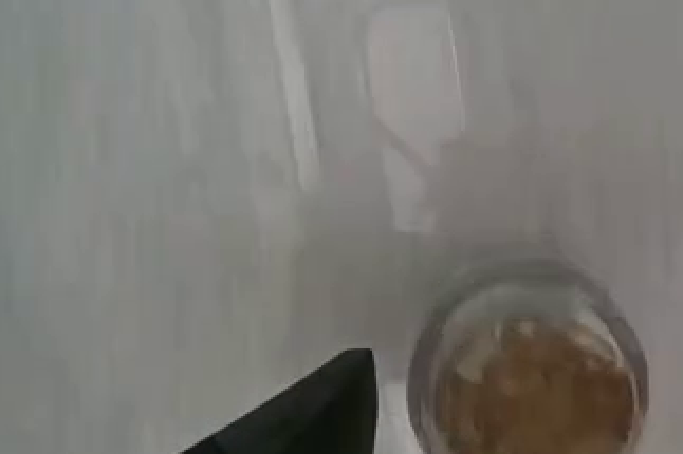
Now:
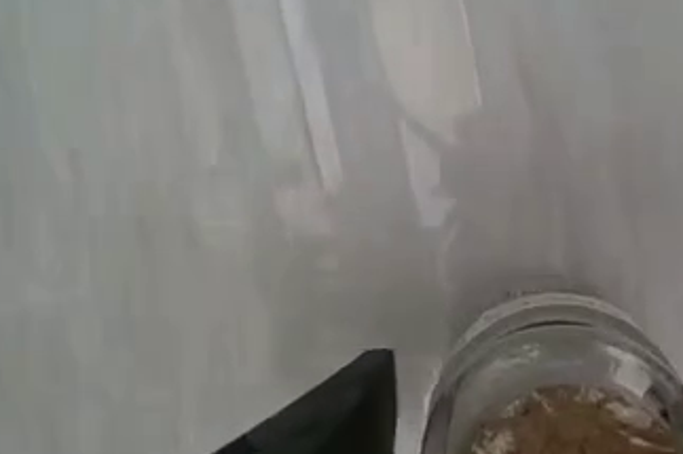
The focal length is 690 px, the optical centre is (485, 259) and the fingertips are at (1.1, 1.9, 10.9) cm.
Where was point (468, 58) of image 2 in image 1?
[453, 82]
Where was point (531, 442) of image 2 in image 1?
[502, 360]
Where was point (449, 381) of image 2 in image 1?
[433, 319]
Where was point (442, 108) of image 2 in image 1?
[425, 136]
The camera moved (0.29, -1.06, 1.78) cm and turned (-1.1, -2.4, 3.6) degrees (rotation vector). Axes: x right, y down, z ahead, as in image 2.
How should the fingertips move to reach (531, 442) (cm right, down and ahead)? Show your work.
Same point in image 1: (502, 360)
Lens distortion: small
Without the rotation = (502, 360) rotated by (1.1, 2.4, -3.6) degrees = (537, 345)
Parallax in y = 345 - 442 = -97 px
Pixels from centre = 345 - 259 = 86 px
Depth = (focal length * move down - pixels from centre * move ahead) / parallax = (690 * (-1.06) - 86 * 1.78) / (-97) = (-731.4 - 153.08) / (-97) = -884.48 / (-97) = 9.1 cm
Right of the camera = (x - centre x) * depth / focal length = (531 - 485) * 9.1 / 690 = 0.6 cm
Down from the camera = (y - centre y) * depth / focal length = (442 - 259) * 9.1 / 690 = 2.4 cm
Offset = (right, down, depth) - fingertips = (0.6, 2.4, 9.1) - (1.1, 1.9, 10.9) = (-0.5, 0.5, -1.8) cm
If I closed now, would that point be between the fingertips? yes
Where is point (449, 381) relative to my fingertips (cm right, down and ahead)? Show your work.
Same point in image 1: (433, 319)
Lens distortion: small
Without the rotation = (433, 319) rotated by (1.1, 2.4, -3.6) degrees = (465, 308)
Parallax in y = 308 - 381 = -73 px
Pixels from centre = 308 - 259 = 49 px
Depth = (focal length * move down - pixels from centre * move ahead) / parallax = (690 * (-1.06) - 49 * 1.78) / (-73) = (-731.4 - 87.22) / (-73) = -818.62 / (-73) = 11.2 cm
Right of the camera = (x - centre x) * depth / focal length = (449 - 485) * 11.2 / 690 = -0.6 cm
Down from the camera = (y - centre y) * depth / focal length = (381 - 259) * 11.2 / 690 = 2.0 cm
Offset = (right, down, depth) - fingertips = (-0.6, 2.0, 11.2) - (1.1, 1.9, 10.9) = (-1.7, 0.1, 0.3) cm
If I closed now, would that point be between the fingertips? yes
